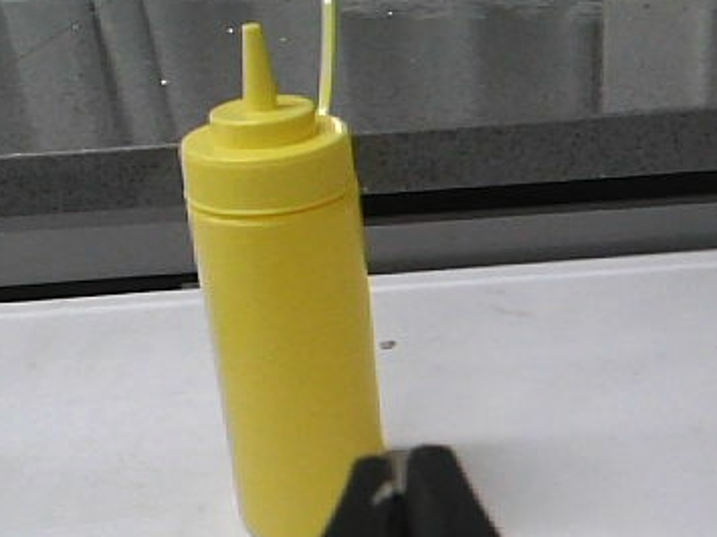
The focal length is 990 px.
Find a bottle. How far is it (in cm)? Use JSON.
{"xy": [271, 188], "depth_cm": 33.2}
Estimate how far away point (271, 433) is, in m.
0.372
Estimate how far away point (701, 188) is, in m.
0.620
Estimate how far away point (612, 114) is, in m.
0.580
